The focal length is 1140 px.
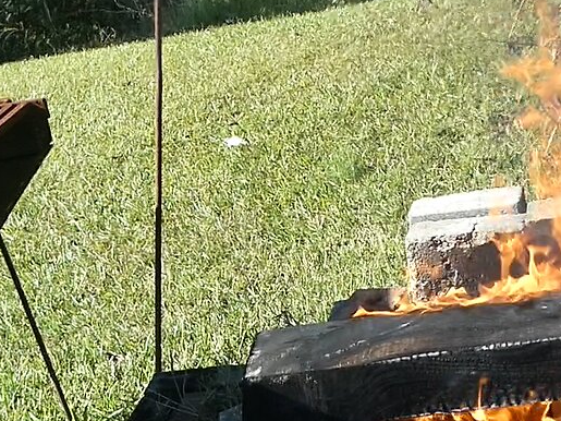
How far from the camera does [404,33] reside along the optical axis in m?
8.04

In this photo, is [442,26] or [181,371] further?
[442,26]

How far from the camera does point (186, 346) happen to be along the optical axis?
3945 mm

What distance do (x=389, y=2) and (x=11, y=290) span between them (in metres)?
5.21

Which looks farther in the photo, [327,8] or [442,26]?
[327,8]

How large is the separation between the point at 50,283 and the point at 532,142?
2.31 meters

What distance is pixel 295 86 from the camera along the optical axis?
289 inches

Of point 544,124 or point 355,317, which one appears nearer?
point 355,317

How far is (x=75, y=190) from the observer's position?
6.22 metres

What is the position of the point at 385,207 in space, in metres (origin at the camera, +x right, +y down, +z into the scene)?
(0.46, -0.01, 4.94)

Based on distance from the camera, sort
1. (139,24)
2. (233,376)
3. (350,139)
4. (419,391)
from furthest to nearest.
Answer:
(139,24)
(350,139)
(233,376)
(419,391)

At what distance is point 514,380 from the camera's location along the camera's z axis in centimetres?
220

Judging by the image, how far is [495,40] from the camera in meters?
6.41

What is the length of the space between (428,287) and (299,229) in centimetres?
212

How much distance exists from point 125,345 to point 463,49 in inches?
146

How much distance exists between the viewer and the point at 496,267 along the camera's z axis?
276 centimetres

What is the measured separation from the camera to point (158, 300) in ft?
10.9

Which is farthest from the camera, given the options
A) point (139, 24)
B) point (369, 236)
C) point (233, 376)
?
point (139, 24)

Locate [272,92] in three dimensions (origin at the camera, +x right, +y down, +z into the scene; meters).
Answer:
(-0.05, -0.76, 7.30)

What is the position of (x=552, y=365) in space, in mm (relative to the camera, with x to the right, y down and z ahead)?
(523, 298, 2180)

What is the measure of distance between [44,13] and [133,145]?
4.96 metres

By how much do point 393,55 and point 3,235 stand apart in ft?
10.1

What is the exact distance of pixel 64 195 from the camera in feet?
20.3
